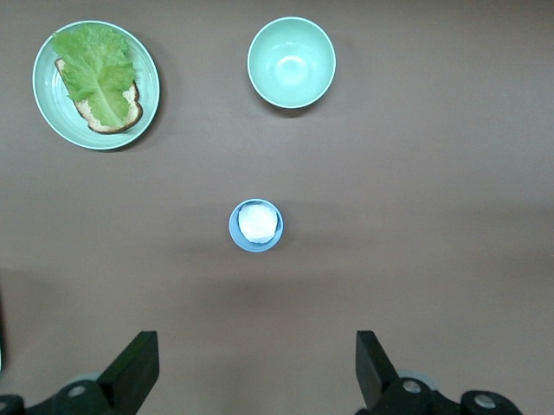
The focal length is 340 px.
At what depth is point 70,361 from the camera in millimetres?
615

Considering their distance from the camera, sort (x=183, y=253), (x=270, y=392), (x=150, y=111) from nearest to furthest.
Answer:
(x=150, y=111) → (x=183, y=253) → (x=270, y=392)

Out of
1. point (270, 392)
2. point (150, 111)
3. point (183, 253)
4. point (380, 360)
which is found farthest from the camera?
point (270, 392)

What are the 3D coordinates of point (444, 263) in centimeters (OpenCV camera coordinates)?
(30.0, 9.5, 60.8)

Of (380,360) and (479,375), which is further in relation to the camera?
(479,375)

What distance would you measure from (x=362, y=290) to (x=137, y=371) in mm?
531

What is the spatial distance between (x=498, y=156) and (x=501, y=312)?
29.1 centimetres

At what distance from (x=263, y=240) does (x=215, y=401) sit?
0.327m

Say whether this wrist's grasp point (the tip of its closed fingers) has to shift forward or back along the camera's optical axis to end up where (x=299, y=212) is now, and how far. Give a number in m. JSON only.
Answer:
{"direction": "forward", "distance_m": 0.425}

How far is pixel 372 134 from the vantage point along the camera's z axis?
0.574 m

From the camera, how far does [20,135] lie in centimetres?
55.8

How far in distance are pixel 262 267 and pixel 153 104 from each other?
1.085ft

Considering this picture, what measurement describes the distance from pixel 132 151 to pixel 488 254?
0.659m

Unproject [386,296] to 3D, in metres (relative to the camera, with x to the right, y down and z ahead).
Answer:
(0.196, 0.158, 0.614)

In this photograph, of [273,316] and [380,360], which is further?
[273,316]

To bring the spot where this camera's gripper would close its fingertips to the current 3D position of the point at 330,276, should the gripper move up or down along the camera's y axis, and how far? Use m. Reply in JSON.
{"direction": "down", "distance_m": 0.055}

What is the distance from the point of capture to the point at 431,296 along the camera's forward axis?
617 mm

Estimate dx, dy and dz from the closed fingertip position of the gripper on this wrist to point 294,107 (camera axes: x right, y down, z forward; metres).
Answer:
(0.034, -0.224, 0.357)

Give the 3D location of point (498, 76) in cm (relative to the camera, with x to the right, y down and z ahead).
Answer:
(37.2, -23.0, 56.6)

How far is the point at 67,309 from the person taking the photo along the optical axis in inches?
23.66

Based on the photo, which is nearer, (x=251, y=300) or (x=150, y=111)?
(x=150, y=111)

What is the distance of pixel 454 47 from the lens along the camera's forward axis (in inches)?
21.97

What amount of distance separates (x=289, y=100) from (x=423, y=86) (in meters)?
0.231

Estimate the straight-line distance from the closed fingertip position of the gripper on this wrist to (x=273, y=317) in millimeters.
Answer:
469

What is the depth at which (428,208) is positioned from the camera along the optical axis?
594 millimetres

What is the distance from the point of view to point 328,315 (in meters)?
0.616

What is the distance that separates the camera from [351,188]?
58.5 cm
